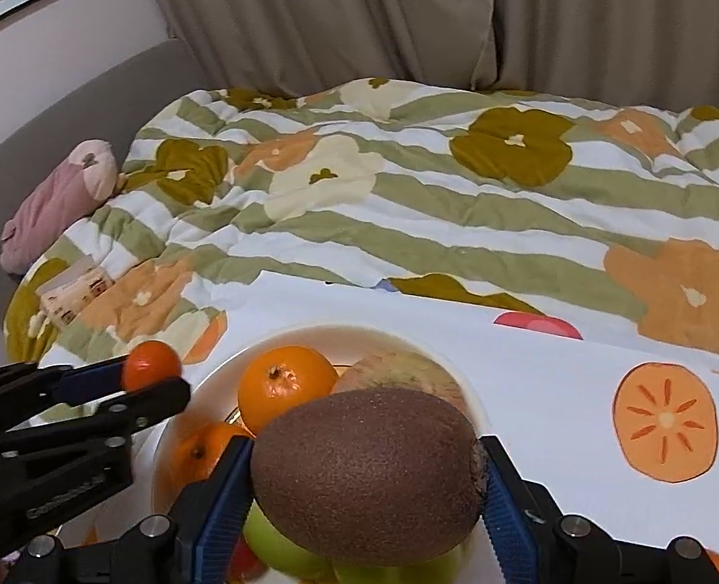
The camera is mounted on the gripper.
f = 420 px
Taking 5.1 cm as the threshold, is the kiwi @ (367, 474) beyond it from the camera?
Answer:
Yes
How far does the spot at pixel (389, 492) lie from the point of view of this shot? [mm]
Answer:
It's 83 mm away.
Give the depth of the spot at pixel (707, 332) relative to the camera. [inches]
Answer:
Around 16 in.
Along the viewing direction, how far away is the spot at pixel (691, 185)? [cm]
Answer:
Maybe 54 cm.
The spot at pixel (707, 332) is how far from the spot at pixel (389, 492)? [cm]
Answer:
It's about 55 cm.
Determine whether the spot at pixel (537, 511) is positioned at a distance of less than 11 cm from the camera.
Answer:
Yes
